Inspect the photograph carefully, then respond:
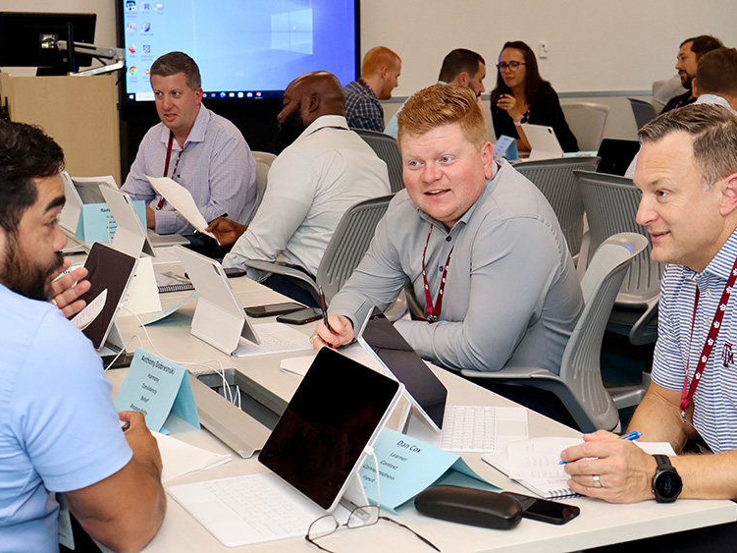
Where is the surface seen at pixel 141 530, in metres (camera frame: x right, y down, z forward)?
(-0.32, 0.35, 1.30)

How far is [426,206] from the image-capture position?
2451mm

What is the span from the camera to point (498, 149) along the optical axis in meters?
5.40

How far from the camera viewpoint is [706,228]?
1662mm

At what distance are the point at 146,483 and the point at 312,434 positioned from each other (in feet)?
0.93

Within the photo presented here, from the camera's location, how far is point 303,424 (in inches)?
59.6

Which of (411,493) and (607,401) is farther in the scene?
(607,401)

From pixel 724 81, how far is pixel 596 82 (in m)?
4.63

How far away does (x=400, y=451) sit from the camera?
1.46m

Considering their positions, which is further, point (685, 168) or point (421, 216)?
point (421, 216)

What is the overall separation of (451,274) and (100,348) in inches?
36.3

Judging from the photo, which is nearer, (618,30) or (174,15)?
(174,15)

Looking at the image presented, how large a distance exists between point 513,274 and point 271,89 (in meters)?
5.41

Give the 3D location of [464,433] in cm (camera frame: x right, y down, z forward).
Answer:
(18, 29, 172)

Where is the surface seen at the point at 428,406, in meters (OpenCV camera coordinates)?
(0.11, 0.24, 1.73)

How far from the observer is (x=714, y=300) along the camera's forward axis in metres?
1.70

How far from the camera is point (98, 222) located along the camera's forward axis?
3.52 metres

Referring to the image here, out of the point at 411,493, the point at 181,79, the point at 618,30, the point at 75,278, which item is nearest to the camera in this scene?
the point at 411,493

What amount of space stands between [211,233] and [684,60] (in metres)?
5.08

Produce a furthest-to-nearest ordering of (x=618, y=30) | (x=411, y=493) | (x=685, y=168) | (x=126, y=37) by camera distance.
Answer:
(x=618, y=30)
(x=126, y=37)
(x=685, y=168)
(x=411, y=493)

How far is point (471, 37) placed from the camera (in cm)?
834

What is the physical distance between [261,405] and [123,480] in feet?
2.61

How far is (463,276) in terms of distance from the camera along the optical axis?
245 centimetres
